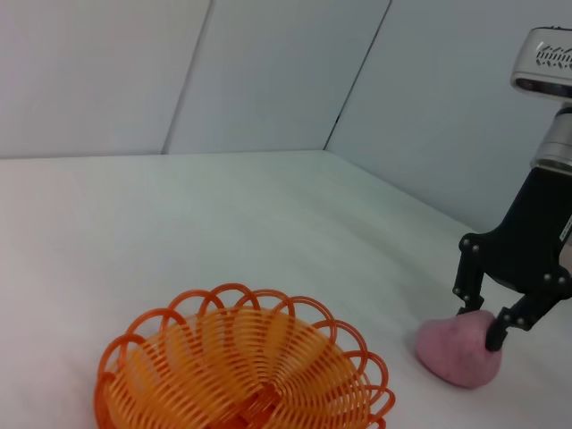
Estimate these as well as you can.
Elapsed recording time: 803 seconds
camera to the spot at <138, 363> distance pls
Give it in inches. No need to be exact.
10in.

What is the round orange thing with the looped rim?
A woven basket

How far away from the viewer does the point located at <457, 349> sit? Give it in inches. No need to be exact.
15in.

Give me the range from the camera to the spot at <171, 149>. Give it in inches. No need to be exact.
23in.

How far are the point located at <457, 349> and the basket located at <242, 372> from each other? Give it in inches. No need to be exact.
7in.

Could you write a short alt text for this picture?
A black robotic gripper holds a pink object beside an orange woven basket on a white table.

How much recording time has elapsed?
803 seconds

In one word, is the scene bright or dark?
Bright

